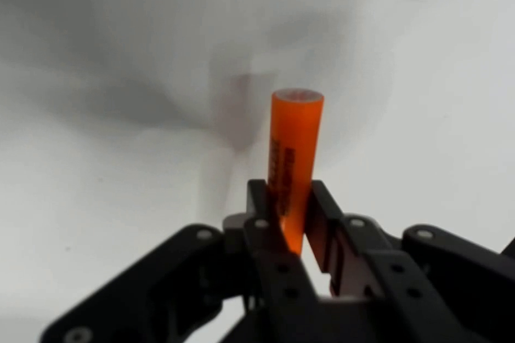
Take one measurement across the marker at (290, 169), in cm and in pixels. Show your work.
Real size ≈ 1.6 cm
Endpoints: (269, 167), (312, 173)
Size in the image = √((312 - 269)² + (173 - 167)²) = 43 px
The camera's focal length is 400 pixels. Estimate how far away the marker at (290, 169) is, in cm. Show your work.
Depth = focal length · real size / size in the image = 400 · 1.6 / 43 = 14.9 cm
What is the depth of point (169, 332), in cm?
10.5
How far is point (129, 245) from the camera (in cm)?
23.3
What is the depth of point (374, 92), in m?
0.202
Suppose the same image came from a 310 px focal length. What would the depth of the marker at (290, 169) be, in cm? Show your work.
Depth = focal length · real size / size in the image = 310 · 1.6 / 43 = 11.5 cm
